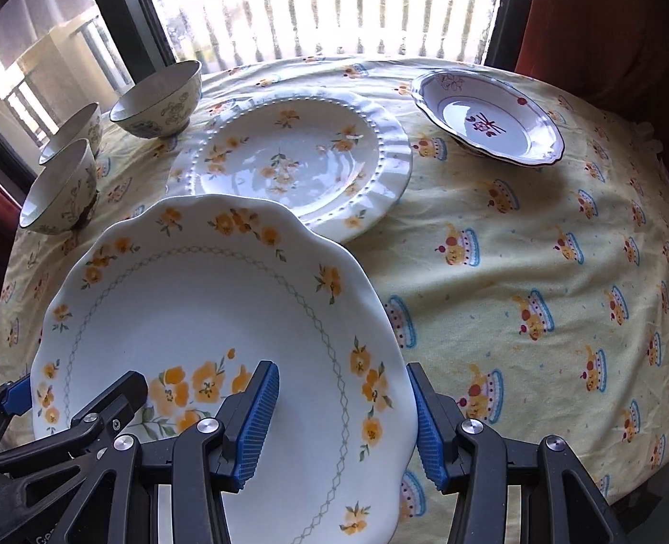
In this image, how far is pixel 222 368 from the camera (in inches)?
5.31

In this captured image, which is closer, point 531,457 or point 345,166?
point 531,457

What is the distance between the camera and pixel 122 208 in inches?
10.12

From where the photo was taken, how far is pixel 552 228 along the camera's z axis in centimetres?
22.0

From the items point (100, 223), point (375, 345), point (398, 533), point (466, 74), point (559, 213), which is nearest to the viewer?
point (375, 345)

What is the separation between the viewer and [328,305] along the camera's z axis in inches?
4.84

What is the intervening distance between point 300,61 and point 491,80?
26.8 cm

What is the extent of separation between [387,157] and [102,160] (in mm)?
390

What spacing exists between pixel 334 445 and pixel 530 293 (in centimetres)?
18.9

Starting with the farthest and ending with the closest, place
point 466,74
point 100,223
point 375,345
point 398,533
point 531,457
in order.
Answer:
point 466,74, point 100,223, point 398,533, point 375,345, point 531,457

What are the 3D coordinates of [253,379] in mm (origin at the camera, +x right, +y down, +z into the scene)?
(-31, 41, 105)

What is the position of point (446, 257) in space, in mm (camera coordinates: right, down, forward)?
(84, -12, 212)

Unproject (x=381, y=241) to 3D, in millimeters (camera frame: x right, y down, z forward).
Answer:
(35, -23, 220)

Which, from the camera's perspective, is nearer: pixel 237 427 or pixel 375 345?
pixel 237 427

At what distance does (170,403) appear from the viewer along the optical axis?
0.420 ft

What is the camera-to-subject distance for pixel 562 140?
0.229 m

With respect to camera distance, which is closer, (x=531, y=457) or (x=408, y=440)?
(x=531, y=457)

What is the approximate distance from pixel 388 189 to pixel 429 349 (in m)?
0.113

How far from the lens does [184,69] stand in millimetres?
269

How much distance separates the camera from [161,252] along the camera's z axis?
14.7 centimetres

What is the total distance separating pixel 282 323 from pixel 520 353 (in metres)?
0.170

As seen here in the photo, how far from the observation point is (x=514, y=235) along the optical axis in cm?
21.9

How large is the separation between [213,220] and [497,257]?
205 mm
